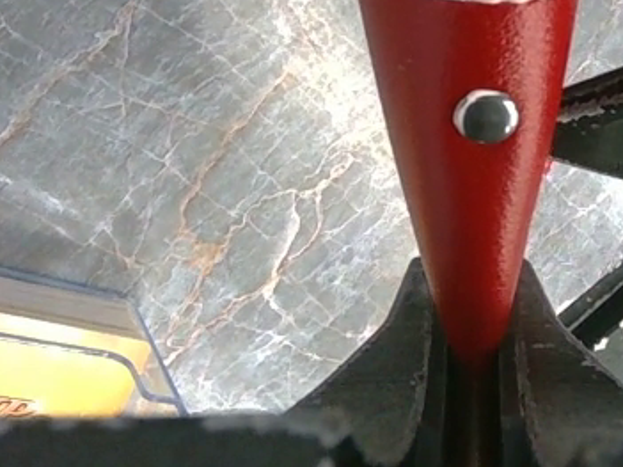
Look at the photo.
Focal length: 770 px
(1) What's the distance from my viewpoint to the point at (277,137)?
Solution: About 27 centimeters
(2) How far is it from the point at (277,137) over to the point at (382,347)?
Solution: About 17 centimeters
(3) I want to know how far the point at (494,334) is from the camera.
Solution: About 10 centimeters
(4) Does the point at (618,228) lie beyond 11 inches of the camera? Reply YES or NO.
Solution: YES
